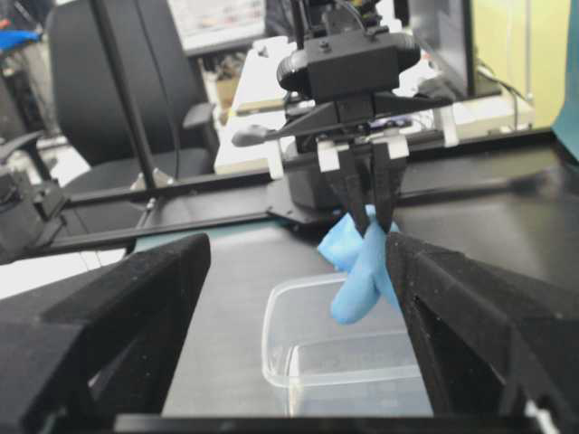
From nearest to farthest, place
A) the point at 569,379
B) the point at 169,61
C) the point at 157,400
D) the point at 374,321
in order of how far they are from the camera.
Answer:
the point at 569,379 → the point at 157,400 → the point at 374,321 → the point at 169,61

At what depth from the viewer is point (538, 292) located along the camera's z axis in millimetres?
98

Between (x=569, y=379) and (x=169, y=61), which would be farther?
(x=169, y=61)

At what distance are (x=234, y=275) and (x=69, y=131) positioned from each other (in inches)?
48.25

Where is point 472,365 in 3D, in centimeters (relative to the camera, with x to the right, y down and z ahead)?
(3.8, 2.9, 12.1)

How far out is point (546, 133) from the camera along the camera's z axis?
0.86m

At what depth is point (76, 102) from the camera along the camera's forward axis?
1669 mm

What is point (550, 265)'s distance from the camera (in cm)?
61.4

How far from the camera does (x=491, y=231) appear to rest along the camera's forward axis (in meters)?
0.69

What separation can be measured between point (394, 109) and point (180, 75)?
1.29 m

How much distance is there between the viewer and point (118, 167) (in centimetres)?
171.6

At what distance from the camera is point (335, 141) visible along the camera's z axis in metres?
0.47

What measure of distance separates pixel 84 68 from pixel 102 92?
0.08m

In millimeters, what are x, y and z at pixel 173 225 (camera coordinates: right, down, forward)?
(-159, 0, 828)

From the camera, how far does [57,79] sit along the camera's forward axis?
1652 mm

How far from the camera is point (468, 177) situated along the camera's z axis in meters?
0.80

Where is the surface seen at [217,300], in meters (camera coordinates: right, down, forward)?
(-0.077, 0.085, 0.665)

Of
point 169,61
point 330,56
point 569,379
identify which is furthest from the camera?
point 169,61

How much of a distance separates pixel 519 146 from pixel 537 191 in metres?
0.14

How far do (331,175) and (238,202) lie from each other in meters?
0.41

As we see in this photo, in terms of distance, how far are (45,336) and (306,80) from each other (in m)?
0.40

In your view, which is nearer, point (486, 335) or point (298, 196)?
point (486, 335)

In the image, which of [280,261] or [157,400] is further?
[280,261]
